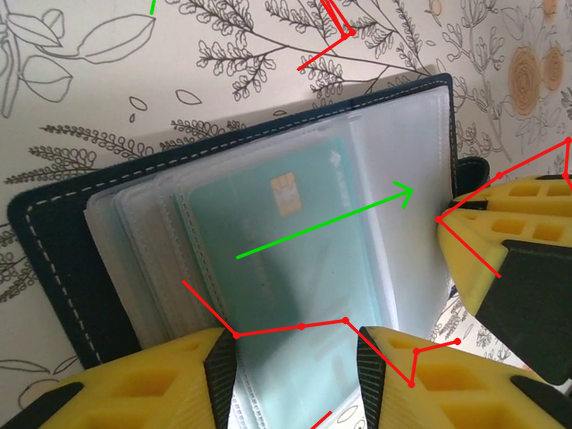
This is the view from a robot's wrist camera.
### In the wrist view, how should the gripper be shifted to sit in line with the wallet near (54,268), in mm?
Left: 55 millimetres, then up: 27 millimetres

